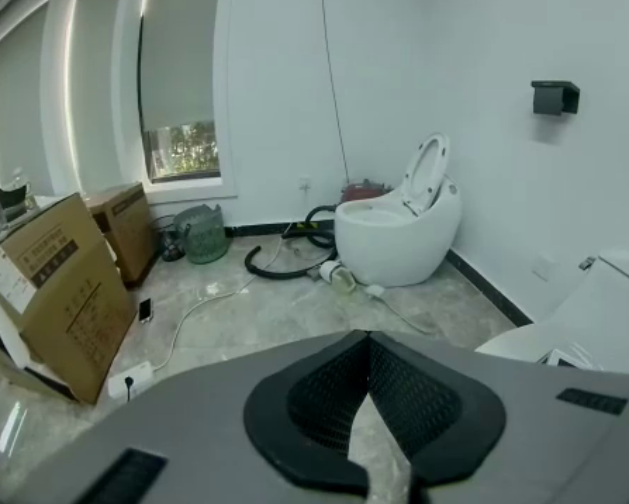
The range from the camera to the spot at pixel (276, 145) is 1501 mm.
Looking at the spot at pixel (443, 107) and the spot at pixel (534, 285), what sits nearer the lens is the spot at pixel (534, 285).
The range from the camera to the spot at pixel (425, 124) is 1331 mm.
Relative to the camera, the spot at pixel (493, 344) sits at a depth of 321 mm.
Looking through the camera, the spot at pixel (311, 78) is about 1245 mm away.
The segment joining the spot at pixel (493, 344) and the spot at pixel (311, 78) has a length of 1764 mm.
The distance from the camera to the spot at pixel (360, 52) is 1123 mm.
